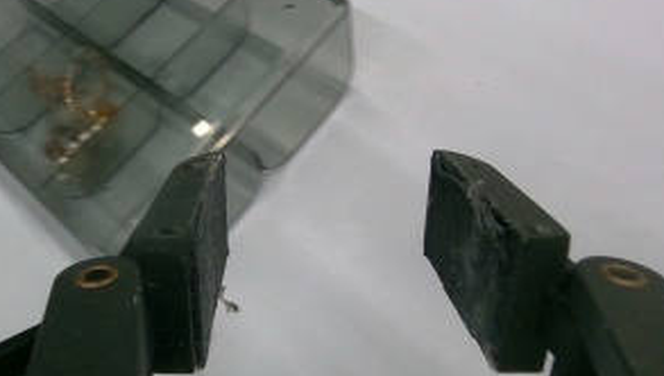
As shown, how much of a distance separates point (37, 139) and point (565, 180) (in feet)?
0.745

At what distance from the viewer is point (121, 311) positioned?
0.059m

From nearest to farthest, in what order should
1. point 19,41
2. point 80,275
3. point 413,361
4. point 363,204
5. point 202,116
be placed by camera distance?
1. point 80,275
2. point 413,361
3. point 363,204
4. point 202,116
5. point 19,41

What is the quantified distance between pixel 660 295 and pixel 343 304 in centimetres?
12.0

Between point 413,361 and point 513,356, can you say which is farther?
point 413,361

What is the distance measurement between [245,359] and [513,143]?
5.05 inches

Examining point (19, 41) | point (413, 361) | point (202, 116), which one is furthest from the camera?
point (19, 41)

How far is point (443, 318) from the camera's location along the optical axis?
17.1 cm

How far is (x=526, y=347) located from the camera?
0.256 ft

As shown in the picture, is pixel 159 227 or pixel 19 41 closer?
pixel 159 227

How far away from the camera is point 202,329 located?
7.3cm

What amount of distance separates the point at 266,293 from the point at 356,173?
0.059 meters

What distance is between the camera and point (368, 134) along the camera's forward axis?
20.6 centimetres

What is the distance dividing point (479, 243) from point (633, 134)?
0.144m

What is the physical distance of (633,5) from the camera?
218 millimetres

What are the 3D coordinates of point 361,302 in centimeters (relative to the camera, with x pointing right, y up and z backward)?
(1.0, -4.0, -17.7)

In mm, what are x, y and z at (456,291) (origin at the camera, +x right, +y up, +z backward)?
(22, -18, -90)

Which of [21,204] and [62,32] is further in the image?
[62,32]

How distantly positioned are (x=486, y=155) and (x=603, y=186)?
0.135 ft

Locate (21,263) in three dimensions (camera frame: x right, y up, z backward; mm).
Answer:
(-131, -32, -198)

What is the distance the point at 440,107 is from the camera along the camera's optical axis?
8.17 inches

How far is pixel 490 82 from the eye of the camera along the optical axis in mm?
210

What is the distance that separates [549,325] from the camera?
0.074 meters
